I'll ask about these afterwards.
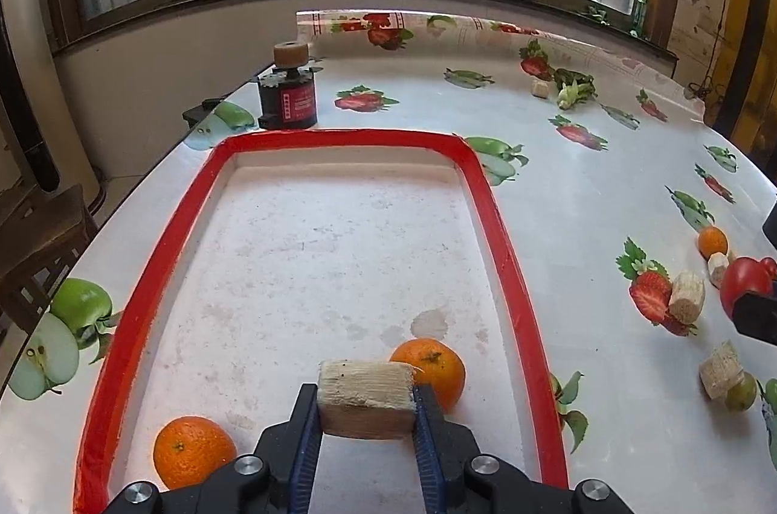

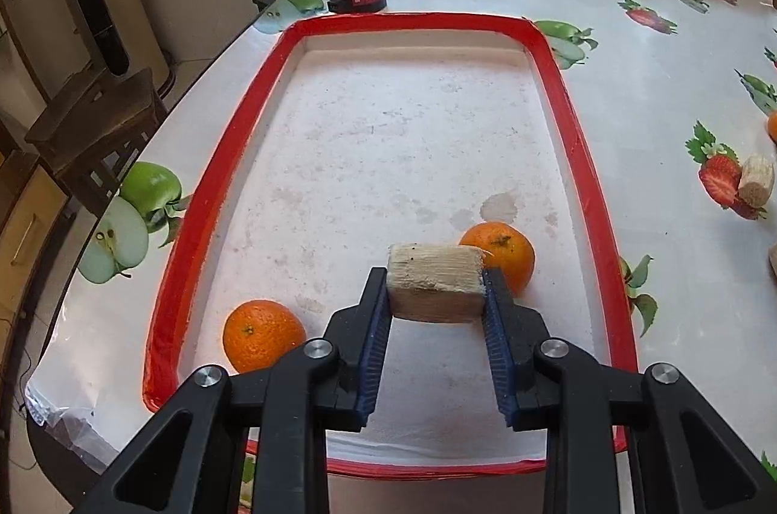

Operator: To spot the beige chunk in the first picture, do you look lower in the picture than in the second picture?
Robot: Yes.
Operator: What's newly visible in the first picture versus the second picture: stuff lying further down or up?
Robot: Up.
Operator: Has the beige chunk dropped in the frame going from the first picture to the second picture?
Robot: No.
